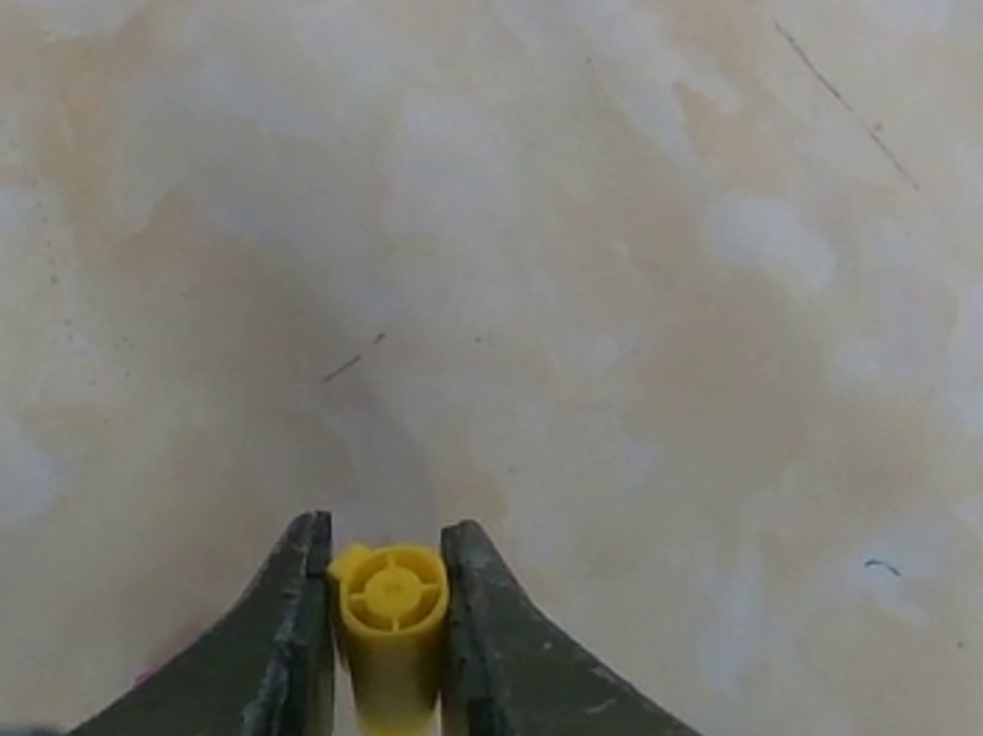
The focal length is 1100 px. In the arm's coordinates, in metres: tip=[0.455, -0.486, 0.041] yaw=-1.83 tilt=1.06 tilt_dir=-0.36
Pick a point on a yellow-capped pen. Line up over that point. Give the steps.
Yellow-capped pen: at (388, 588)
Going straight down, the gripper lands at: (376, 555)
Error right in the image: about -0.006 m
Error up in the image: about -0.006 m
Image right, in the arm's axes = (cos(yaw), sin(yaw)) = (cos(-1.83), sin(-1.83)) = (-0.256, -0.967)
Image up, in the arm's axes = (-sin(yaw), cos(yaw)) = (0.967, -0.256)
Move = error right * image right + error up * image up = -0.006 * (-0.256, -0.967) + (-0.006) * (0.967, -0.256) = (-0.004, 0.007) m
Goal = tip + move = (0.455, -0.486) + (-0.004, 0.007) = (0.451, -0.479) m
Distance to move = sqrt((-0.004)^2 + 0.007^2) = 0.008 m
Lined up before the move (within 0.02 m)? 0.008 < 0.02, so yes
